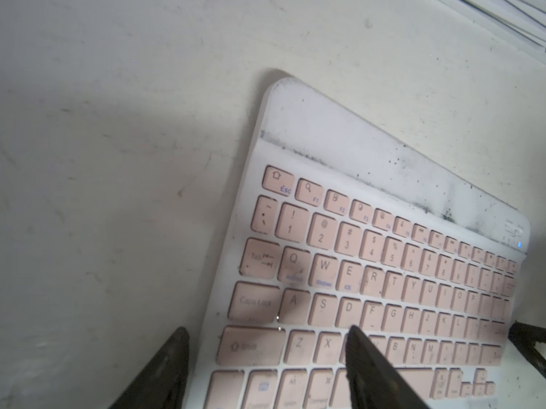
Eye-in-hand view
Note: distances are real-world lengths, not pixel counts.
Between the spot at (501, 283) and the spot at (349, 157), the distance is 15.9 centimeters.
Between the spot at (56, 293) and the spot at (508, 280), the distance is 26.5 centimeters.
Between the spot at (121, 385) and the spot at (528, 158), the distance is 31.1 centimeters.
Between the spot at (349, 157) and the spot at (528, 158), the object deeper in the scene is the spot at (528, 158).
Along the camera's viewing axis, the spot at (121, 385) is 8.8 centimeters out.
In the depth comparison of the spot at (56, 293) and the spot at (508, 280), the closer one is the spot at (56, 293).
